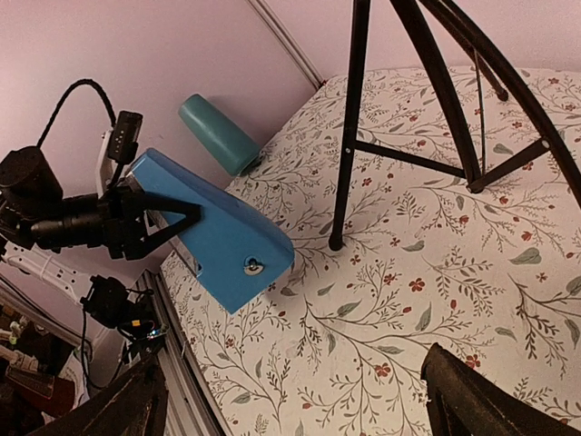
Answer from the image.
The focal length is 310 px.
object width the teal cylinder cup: 0.084 m
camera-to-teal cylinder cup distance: 0.676 m
